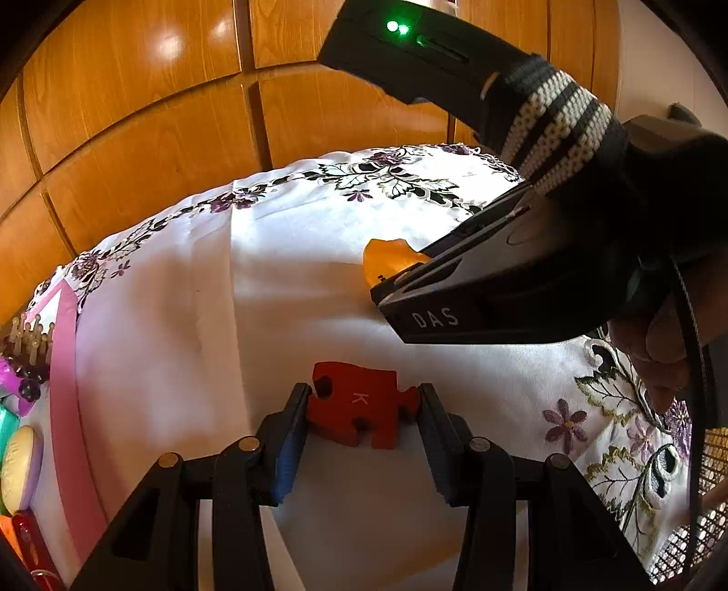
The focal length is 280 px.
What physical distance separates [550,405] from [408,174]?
0.981 ft

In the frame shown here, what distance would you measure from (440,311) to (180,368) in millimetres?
140

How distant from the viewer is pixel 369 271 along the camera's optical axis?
165 millimetres

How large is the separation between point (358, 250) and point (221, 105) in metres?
0.34

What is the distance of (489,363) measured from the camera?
0.440ft

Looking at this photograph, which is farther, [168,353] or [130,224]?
[130,224]

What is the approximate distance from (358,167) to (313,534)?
36.5cm

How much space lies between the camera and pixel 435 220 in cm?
23.6

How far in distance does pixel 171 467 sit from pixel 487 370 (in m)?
0.14

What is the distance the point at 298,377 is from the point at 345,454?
4.5 centimetres

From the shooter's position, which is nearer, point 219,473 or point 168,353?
point 219,473

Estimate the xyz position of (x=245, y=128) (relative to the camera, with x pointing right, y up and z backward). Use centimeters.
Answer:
(-17.7, 28.9, -32.8)

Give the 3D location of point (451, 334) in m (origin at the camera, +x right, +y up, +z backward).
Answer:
(0.025, -0.005, -0.075)

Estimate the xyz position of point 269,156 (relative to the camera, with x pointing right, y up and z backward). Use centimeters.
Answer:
(-14.9, 26.1, -38.2)

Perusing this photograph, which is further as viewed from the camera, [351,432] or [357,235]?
[357,235]

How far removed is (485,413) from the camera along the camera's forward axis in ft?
0.38

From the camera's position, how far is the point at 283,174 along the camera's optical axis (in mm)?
326

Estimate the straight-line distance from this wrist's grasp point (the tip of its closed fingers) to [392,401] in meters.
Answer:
0.02

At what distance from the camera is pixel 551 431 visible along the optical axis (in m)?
0.10

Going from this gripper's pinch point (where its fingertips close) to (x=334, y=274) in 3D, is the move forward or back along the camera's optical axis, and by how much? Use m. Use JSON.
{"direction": "forward", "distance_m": 0.055}

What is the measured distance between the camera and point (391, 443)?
102 millimetres

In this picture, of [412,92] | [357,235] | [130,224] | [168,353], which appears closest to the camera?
[412,92]

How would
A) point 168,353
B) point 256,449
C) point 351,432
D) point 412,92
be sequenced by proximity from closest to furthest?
point 412,92
point 256,449
point 351,432
point 168,353

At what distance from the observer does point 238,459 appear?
6.7 cm

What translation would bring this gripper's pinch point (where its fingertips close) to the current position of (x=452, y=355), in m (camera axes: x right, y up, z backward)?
(0.047, 0.015, -0.009)

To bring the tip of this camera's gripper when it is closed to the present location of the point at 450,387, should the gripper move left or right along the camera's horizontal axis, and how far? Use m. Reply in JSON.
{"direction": "right", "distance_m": 0.043}

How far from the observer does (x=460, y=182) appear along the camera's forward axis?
299 millimetres
